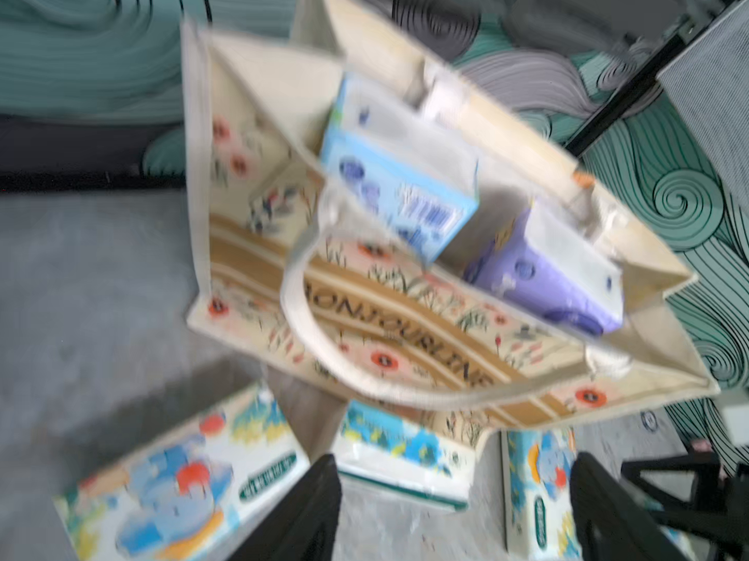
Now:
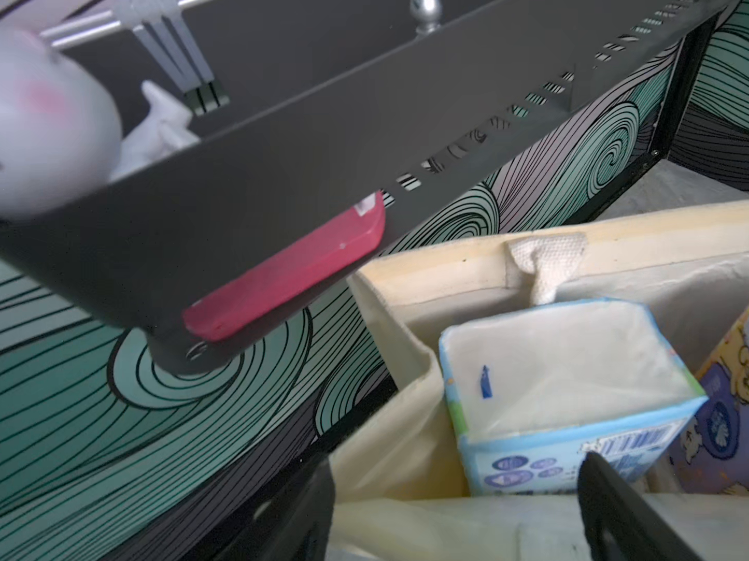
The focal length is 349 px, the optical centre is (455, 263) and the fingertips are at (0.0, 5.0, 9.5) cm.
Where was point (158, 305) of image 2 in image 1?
out of view
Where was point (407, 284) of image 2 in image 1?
[345, 27]
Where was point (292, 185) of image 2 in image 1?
out of view
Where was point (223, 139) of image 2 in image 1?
out of view
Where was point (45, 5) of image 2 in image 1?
out of view
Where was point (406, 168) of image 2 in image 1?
out of view
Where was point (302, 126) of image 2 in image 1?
out of view
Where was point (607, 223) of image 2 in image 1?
[484, 97]
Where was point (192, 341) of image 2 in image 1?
out of view
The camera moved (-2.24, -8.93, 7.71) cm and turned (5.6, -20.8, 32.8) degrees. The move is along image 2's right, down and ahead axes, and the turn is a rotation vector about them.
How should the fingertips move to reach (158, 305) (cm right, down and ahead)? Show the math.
Same point in image 1: out of view, so can't triangulate
Depth ≈ 9.1 cm
Right of the camera = (x - centre x) × depth / focal length = (158 - 455) × 9.1 / 349 = -7.7 cm
Down from the camera = (y - centre y) × depth / focal length = (305 - 263) × 9.1 / 349 = 1.1 cm
Offset = (right, down, depth) - fingertips = (-7.7, 1.1, 9.1) - (0.0, 5.0, 9.5) = (-7.7, -3.9, -0.4) cm
Between the fingers? no
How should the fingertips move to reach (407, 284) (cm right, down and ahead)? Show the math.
Same point in image 1: (345, 27)
Lens distortion: small, but non-square pixels can throw off triangulation
Depth ≈ 18.1 cm
Right of the camera = (x - centre x) × depth / focal length = (407 - 455) × 18.1 / 349 = -2.5 cm
Down from the camera = (y - centre y) × depth / focal length = (284 - 263) × 18.1 / 349 = 1.1 cm
Offset = (right, down, depth) - fingertips = (-2.5, 1.1, 18.1) - (0.0, 5.0, 9.5) = (-2.5, -3.9, 8.6) cm
Between the fingers? no
